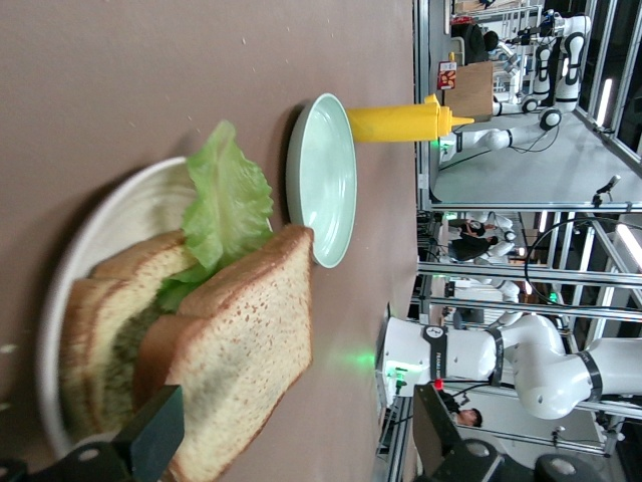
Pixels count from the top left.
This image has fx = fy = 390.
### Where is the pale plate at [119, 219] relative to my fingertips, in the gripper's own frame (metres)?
left: 0.095 m, up: 0.072 m, forward: 0.041 m

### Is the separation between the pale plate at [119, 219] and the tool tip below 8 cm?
nope

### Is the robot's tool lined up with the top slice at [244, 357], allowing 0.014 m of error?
nope

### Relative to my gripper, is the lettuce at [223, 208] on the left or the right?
left

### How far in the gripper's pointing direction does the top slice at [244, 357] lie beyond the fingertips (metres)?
0.042 m

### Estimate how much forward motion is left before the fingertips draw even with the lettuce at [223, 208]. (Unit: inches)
3.0 in

